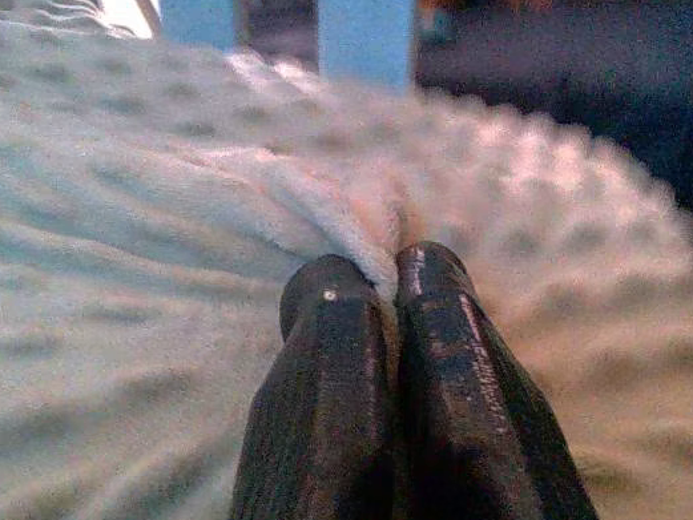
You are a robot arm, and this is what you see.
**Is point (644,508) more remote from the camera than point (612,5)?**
no

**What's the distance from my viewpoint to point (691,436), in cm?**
9.1

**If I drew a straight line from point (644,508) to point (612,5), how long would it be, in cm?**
99.6

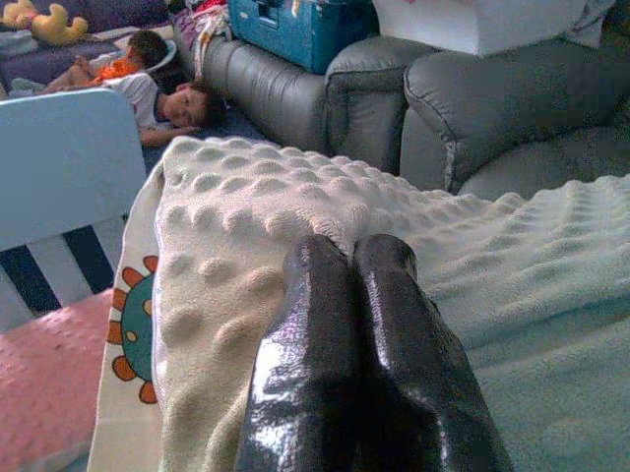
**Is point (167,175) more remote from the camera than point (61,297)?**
no

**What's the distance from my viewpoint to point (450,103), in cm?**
72.1

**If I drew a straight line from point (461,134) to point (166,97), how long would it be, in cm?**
100.1

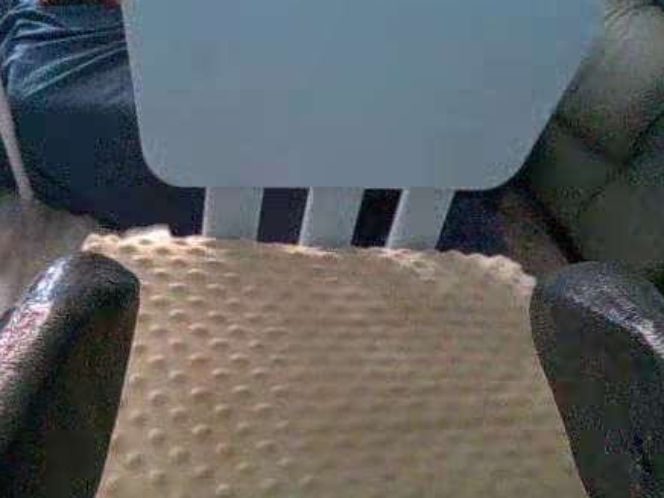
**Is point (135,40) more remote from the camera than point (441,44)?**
no

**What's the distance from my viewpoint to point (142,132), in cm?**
44.0

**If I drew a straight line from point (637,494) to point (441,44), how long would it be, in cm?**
44.0

